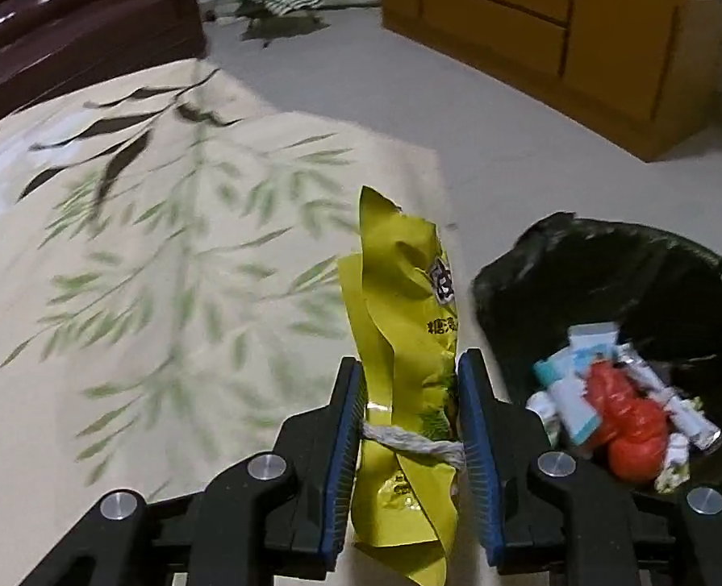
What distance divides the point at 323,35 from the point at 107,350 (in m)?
2.146

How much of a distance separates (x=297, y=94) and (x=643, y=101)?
1.117 meters

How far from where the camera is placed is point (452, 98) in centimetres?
150.1

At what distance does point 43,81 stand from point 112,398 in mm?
1830

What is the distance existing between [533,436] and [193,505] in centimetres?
6.2

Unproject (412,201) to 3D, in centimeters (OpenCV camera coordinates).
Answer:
(2.5, -4.5, 24.1)

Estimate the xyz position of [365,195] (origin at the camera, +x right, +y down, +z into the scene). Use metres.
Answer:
(0.001, -0.022, 0.113)

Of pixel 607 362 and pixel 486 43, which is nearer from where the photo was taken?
pixel 607 362

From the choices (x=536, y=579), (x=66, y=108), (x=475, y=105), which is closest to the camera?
(x=536, y=579)

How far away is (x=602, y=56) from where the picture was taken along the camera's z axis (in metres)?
1.147

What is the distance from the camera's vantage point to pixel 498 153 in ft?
4.208

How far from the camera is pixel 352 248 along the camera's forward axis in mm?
206

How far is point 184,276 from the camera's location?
0.680ft

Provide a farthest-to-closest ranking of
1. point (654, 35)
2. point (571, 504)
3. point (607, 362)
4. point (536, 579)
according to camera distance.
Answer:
point (654, 35) → point (607, 362) → point (536, 579) → point (571, 504)

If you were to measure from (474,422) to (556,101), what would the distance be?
1558mm

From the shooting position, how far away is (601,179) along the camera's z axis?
118.3cm

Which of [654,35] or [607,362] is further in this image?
[654,35]

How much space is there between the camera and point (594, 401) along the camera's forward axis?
32.1 centimetres

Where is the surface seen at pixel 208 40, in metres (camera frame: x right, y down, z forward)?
(-0.764, -1.191, 2.094)

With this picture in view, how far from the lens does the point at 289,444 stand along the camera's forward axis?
9.0cm

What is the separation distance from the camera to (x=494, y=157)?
127.2 cm

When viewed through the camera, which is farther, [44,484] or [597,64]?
[597,64]

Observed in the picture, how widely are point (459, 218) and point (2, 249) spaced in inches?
39.39
